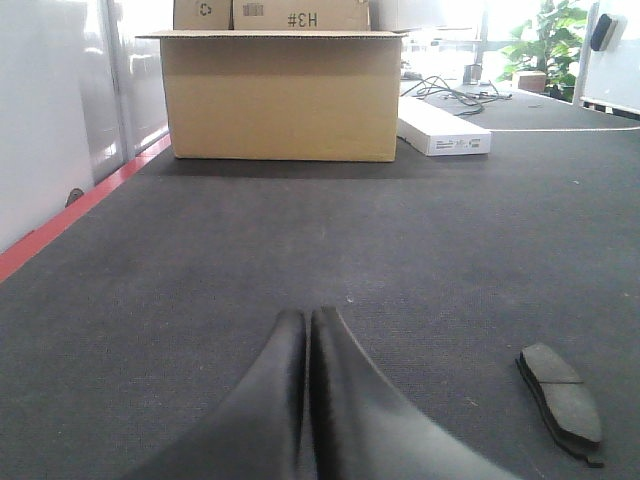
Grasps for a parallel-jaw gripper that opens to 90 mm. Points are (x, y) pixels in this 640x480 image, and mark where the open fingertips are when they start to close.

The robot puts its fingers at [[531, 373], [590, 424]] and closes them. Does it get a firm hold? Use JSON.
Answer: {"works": false, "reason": "too_narrow"}

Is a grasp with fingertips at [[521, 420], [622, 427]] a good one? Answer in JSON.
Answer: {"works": true}

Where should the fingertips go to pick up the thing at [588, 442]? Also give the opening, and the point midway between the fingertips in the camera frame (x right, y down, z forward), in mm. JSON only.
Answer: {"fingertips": [[519, 395], [599, 398]], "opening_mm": 56, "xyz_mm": [182, 129, 358]}

